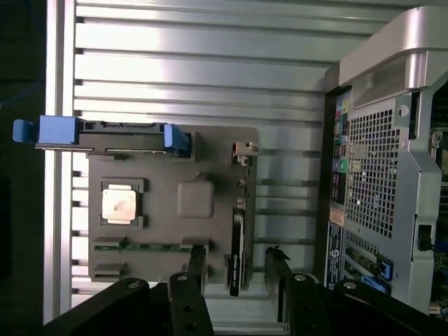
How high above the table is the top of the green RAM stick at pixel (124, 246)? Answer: roughly 3.1cm
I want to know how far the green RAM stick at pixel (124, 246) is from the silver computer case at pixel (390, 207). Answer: roughly 29.5cm
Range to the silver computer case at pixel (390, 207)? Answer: roughly 23.3cm
